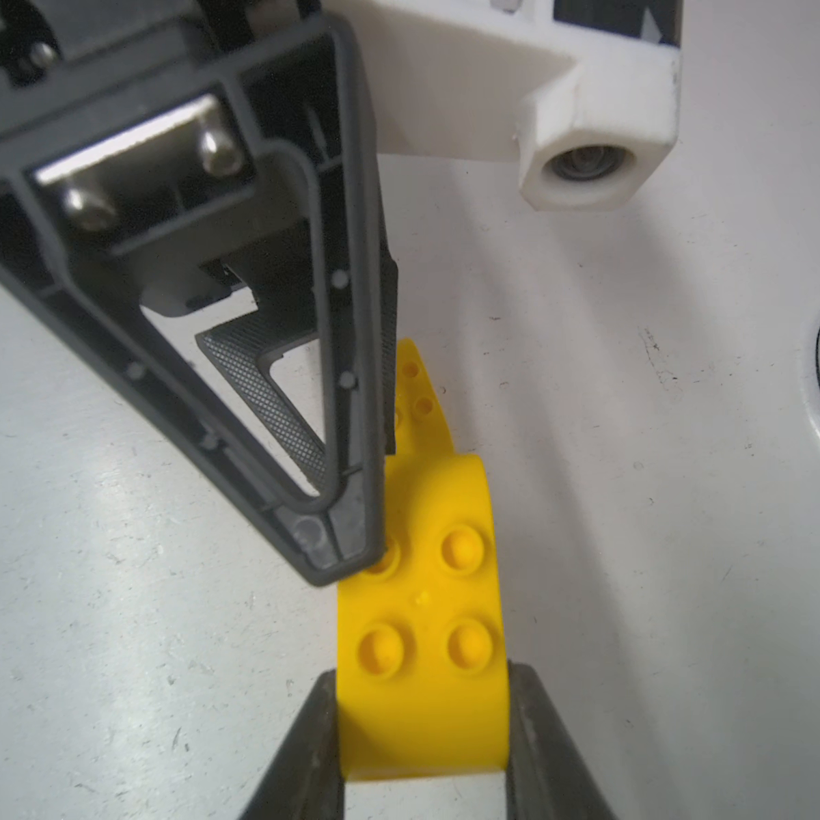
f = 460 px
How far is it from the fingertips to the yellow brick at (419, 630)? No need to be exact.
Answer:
0.02 m
